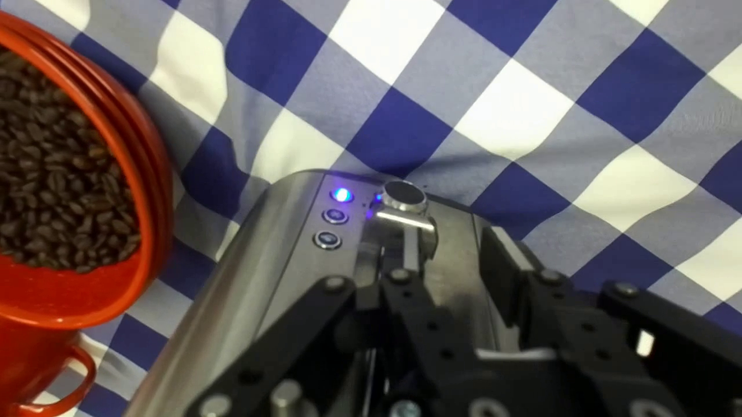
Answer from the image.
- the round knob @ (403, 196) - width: 2.0 centimetres
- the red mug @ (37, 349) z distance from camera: 29.5 centimetres
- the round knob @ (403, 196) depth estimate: 19.0 centimetres
